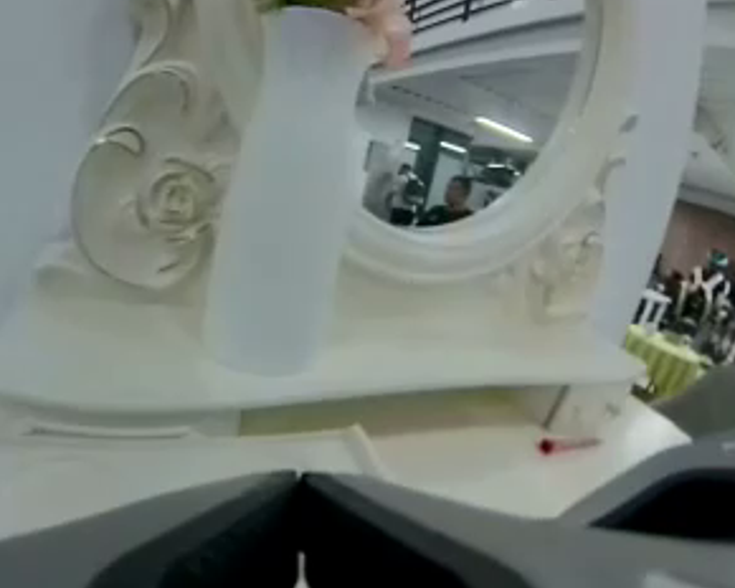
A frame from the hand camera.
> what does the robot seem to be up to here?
maybe tidying a dressing table
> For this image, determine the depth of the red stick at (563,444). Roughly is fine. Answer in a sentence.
That's 0.44 m.
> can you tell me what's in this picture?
a gripper is in front of a white carved dressing table with a mirror, a tall white vase with flowers and a small red item on top.
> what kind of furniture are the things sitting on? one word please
vanity
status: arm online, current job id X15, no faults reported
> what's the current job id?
it's X15
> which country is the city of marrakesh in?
marrakesh is in morocco.
